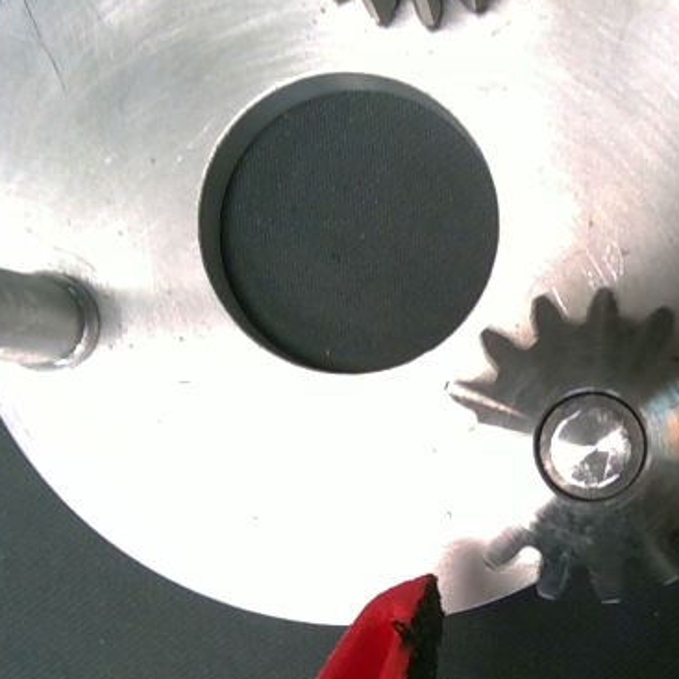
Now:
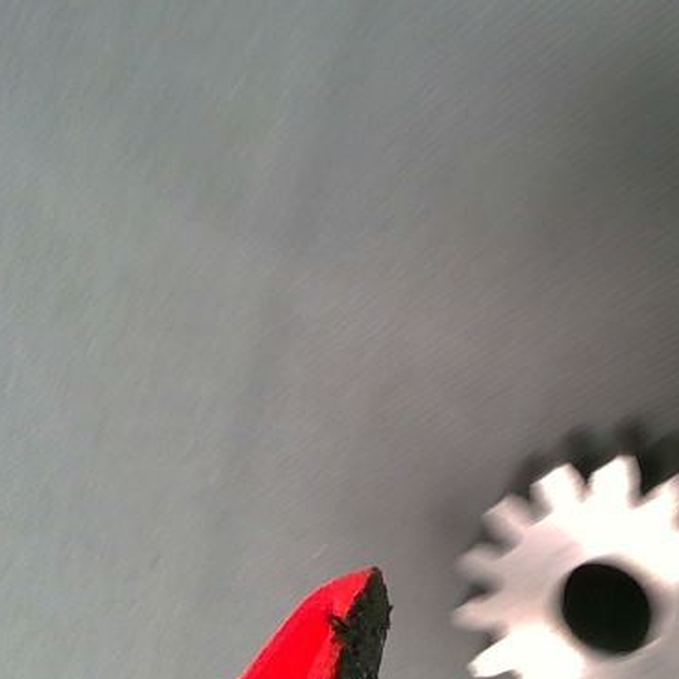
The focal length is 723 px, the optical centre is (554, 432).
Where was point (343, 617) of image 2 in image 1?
on the gripper
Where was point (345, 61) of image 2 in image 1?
out of view
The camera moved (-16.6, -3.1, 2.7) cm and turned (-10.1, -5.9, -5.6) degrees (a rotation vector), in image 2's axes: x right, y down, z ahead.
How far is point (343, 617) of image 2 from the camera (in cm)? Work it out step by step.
Match in image 1: it moves with the camera, so can't triangulate
Depth ≈ 8.3 cm
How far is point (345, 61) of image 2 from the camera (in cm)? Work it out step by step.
Match in image 1: out of view, so can't triangulate
Depth ≈ 10.7 cm
